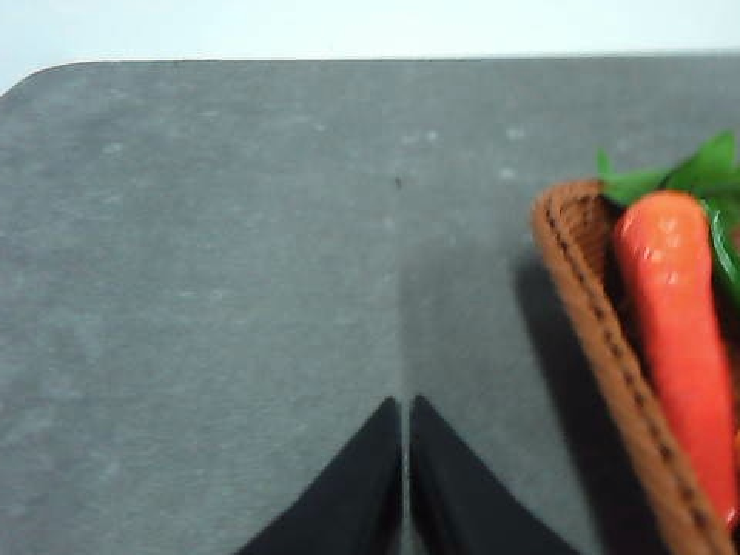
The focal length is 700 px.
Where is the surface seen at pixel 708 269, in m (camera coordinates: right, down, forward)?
(0.143, -0.003, 0.289)

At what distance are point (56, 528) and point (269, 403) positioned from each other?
0.090 meters

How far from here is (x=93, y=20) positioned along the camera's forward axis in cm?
70.3

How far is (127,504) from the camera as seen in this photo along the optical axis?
0.272 m

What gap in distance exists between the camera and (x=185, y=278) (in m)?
0.397

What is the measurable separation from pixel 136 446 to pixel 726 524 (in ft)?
0.723

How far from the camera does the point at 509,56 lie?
73.2cm

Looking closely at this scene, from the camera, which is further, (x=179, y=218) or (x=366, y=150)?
(x=366, y=150)

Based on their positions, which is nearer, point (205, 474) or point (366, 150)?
point (205, 474)

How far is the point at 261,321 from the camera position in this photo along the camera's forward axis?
36.2 centimetres

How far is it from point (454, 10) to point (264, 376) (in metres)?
0.510

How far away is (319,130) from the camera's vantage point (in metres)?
0.572

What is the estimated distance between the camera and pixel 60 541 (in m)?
0.260

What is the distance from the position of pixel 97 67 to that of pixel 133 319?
464mm

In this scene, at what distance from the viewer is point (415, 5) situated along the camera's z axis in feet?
2.295

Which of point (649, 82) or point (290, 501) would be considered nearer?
point (290, 501)

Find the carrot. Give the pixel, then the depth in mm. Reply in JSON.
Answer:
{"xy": [680, 326], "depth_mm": 273}

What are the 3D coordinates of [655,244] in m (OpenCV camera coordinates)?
(0.121, -0.014, 0.289)
